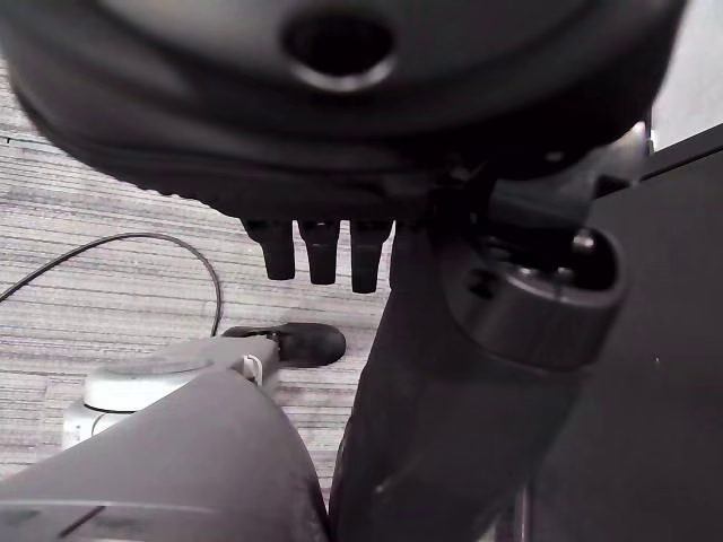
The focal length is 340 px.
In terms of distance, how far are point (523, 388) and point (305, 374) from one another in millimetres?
569

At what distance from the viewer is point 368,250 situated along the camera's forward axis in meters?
0.133

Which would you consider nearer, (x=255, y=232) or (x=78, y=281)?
(x=255, y=232)

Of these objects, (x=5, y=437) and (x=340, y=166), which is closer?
(x=340, y=166)

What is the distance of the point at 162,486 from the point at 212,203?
2.17 inches

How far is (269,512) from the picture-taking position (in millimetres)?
69

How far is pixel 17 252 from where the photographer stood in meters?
0.459

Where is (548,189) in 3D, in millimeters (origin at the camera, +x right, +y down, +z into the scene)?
(29, -15, 54)

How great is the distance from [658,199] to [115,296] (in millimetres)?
621

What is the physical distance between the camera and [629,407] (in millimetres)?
271

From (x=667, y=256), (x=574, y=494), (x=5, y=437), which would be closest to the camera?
(x=667, y=256)

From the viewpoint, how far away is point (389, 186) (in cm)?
6.4

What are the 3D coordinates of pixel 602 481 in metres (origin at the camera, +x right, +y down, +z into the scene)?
(0.205, 0.170, 0.291)

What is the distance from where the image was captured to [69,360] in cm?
46.7

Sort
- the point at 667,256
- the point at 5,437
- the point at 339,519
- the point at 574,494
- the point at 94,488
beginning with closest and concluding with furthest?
the point at 94,488 < the point at 339,519 < the point at 667,256 < the point at 574,494 < the point at 5,437

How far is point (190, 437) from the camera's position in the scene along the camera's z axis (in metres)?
0.078

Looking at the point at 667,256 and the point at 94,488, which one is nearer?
the point at 94,488

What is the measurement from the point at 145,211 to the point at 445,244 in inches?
22.12

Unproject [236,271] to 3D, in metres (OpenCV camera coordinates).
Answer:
(-0.194, -0.017, 0.528)

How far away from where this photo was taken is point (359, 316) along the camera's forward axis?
24.09 inches

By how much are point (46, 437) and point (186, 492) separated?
1.916ft

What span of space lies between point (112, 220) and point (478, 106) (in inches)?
23.01

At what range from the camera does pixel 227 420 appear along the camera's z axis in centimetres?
8.9
